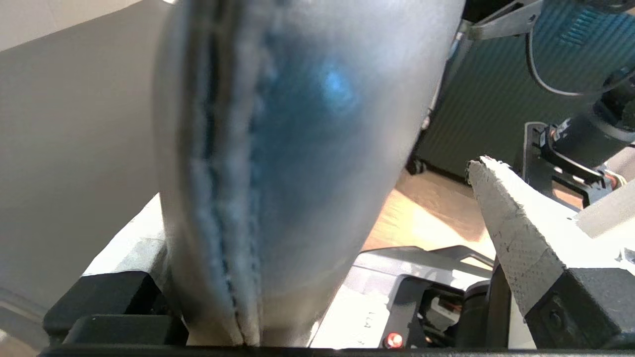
Question: Range to pixel (149, 290)? Roughly is fine. Tell me briefly.
Answer: Maybe 8 cm.

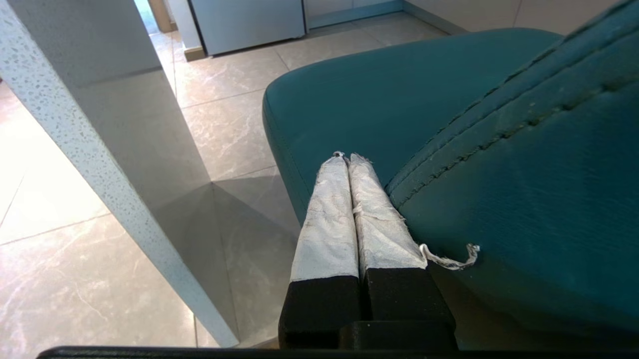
Question: Range to pixel (86, 230)? Roughly is fine. Tell me briefly.
Answer: Maybe 102 cm.

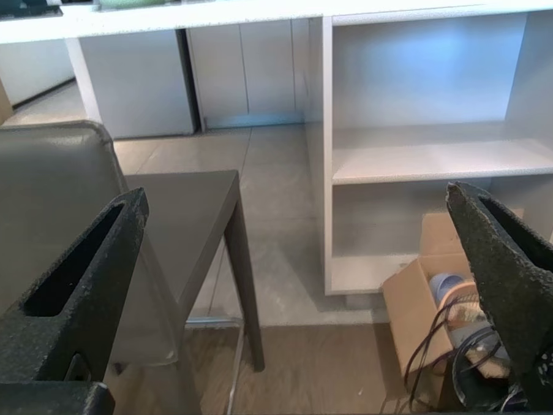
Question: Range to pixel (196, 201)? Roughly is fine. Tell me briefly.
Answer: Maybe 64 cm.

